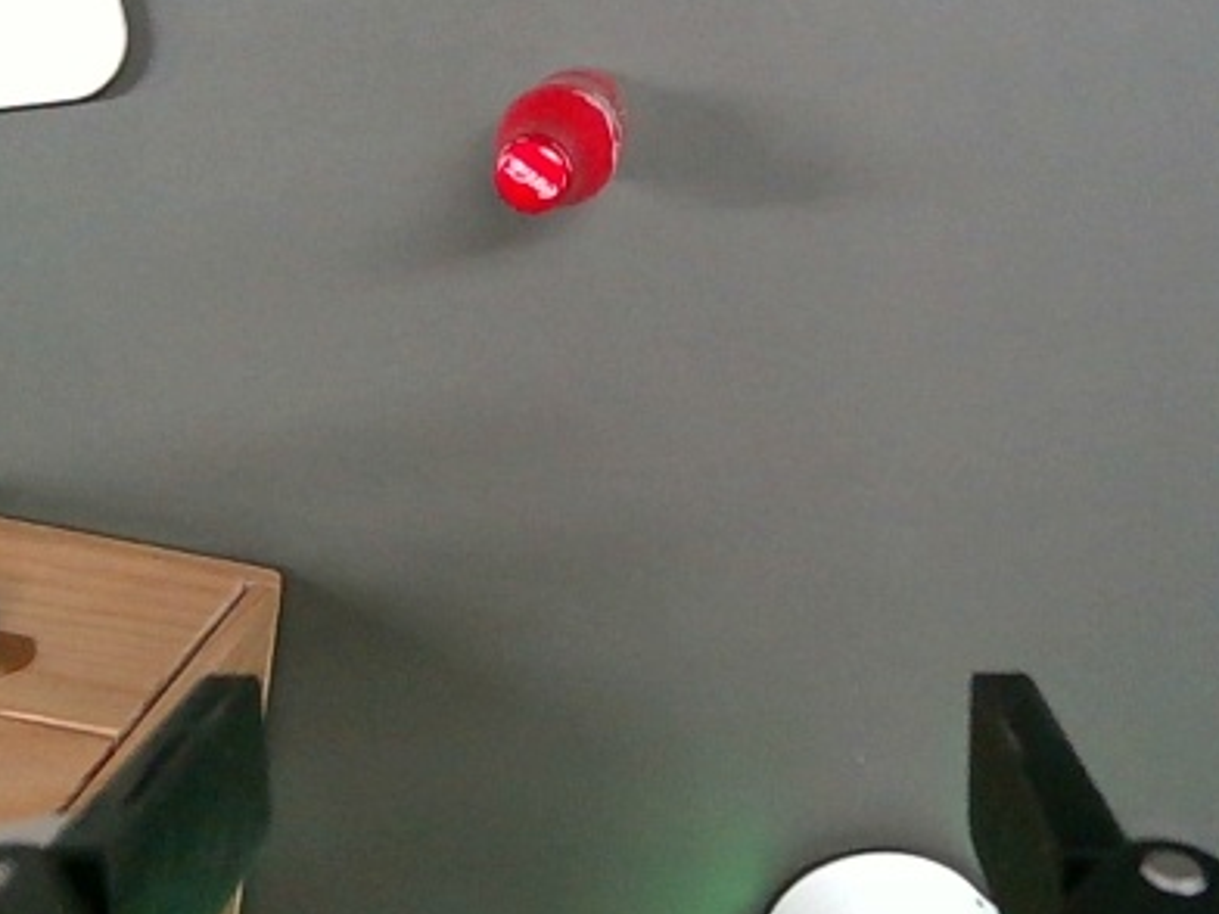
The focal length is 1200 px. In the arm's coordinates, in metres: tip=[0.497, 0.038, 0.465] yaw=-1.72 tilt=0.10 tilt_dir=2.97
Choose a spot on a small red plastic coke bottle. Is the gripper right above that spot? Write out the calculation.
Small red plastic coke bottle: pixel (558, 141)
Going straight down, the gripper lands at: (665, 179)
Error right in the picture: about -0.037 m
Error up in the picture: about 0.038 m
Picture right, in the arm's axes = (cos(yaw), sin(yaw)) = (cos(-1.72), sin(-1.72)) = (-0.149, -0.989)
Picture up, in the arm's axes = (-sin(yaw), cos(yaw)) = (0.989, -0.149)
Move = error right * picture right + error up * picture up = -0.037 * (-0.149, -0.989) + 0.038 * (0.989, -0.149) = (0.043, 0.031) m
New position = tip + move = (0.497, 0.038) + (0.043, 0.031) = (0.540, 0.069) m
Length of the move = sqrt(0.043^2 + 0.031^2) = 0.053 m
Lined up (within 0.02 m)? 0.053 >= 0.02, so no
